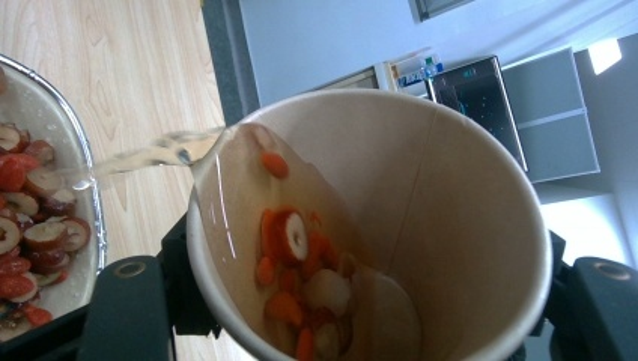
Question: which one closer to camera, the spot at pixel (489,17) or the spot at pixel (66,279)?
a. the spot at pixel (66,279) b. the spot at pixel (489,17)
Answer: a. the spot at pixel (66,279)

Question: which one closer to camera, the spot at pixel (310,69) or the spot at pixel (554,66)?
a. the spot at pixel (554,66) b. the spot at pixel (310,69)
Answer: b. the spot at pixel (310,69)

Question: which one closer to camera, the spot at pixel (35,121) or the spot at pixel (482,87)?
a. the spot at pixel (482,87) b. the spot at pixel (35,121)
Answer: b. the spot at pixel (35,121)

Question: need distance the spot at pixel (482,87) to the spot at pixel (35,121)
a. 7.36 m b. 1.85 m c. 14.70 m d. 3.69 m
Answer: b. 1.85 m

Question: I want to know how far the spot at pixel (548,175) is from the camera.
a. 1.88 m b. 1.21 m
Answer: a. 1.88 m

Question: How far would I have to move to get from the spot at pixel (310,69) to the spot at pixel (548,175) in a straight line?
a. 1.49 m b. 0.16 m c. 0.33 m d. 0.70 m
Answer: a. 1.49 m

